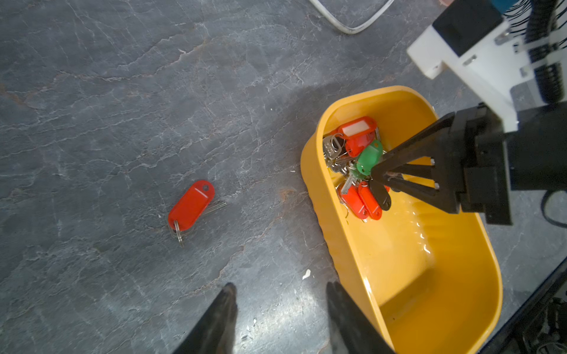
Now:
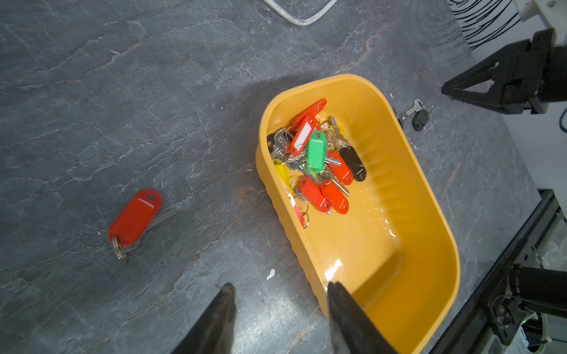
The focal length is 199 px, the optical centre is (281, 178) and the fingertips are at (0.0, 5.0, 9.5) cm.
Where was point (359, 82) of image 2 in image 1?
[411, 94]
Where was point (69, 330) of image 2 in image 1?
[131, 300]
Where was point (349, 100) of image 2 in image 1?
[399, 111]
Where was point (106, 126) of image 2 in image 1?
[171, 119]
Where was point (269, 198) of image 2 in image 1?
[310, 200]
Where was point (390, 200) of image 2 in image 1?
[427, 215]
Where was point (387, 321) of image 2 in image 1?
[417, 338]
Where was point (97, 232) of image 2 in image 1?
[158, 215]
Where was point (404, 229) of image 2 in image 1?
[439, 246]
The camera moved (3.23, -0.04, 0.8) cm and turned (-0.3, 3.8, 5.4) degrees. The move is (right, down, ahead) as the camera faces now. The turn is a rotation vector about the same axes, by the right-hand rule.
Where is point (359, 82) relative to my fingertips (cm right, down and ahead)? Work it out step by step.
In image 1: (411, 94)
Lens distortion: small
With the camera's turn undone = (411, 94) rotated by (0.3, -3.8, -5.4) degrees = (385, 85)
Parallax in x = 385 - 359 = 26 px
Pixels from centre = 385 - 281 = 104 px
Depth = (focal length * move right - pixels from centre * move ahead) / parallax = (199 * 3.23 - 104 * 0.8) / 26 = (642.77 - 83.2) / 26 = 559.57 / 26 = 21.5 cm
Right of the camera: about 8.4 cm
Down from the camera: about -9.8 cm
From the fingertips = (right, down, depth) - fingertips = (8.4, -9.8, 21.5) - (0.0, 5.0, 9.5) = (8.4, -14.8, 12.0) cm
Would the fingertips close on that exact spot? no
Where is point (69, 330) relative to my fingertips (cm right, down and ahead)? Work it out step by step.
In image 1: (131, 300)
Lens distortion: small
With the camera's turn undone = (131, 300) rotated by (0.3, -3.8, -5.4) degrees = (123, 320)
Parallax in x = 123 - 69 = 54 px
Pixels from centre = 123 - 281 = -158 px
Depth = (focal length * move right - pixels from centre * move ahead) / parallax = (199 * 3.23 - (-158) * 0.8) / 54 = (642.77 - (-126.4)) / 54 = 769.17 / 54 = 14.2 cm
Right of the camera: about -15.3 cm
Down from the camera: about 10.2 cm
From the fingertips = (right, down, depth) - fingertips = (-15.3, 10.2, 14.2) - (0.0, 5.0, 9.5) = (-15.3, 5.2, 4.7) cm
Would the fingertips close on that exact spot? no
